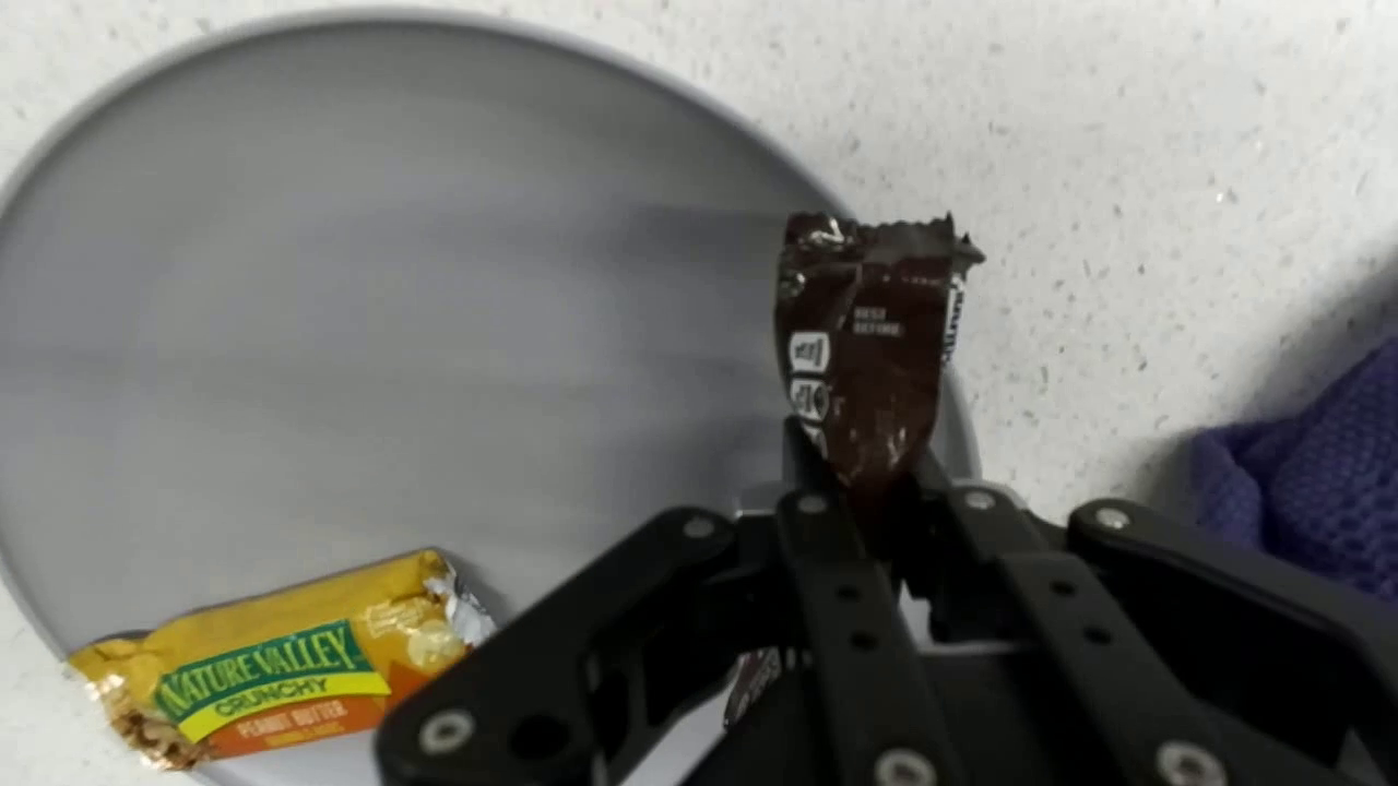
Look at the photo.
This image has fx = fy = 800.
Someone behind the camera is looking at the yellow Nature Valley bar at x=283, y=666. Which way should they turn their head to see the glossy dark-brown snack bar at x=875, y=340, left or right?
Right
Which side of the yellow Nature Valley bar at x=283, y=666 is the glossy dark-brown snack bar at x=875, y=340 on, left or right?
Right
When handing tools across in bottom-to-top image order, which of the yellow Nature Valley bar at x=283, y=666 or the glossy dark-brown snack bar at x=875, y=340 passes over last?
The glossy dark-brown snack bar
